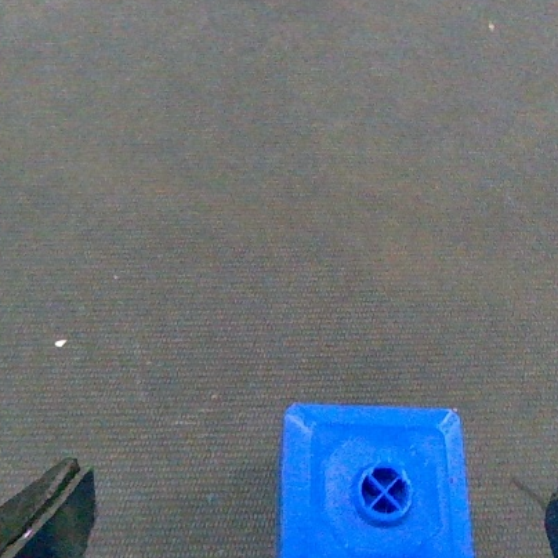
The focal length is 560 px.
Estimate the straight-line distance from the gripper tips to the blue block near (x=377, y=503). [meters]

0.04

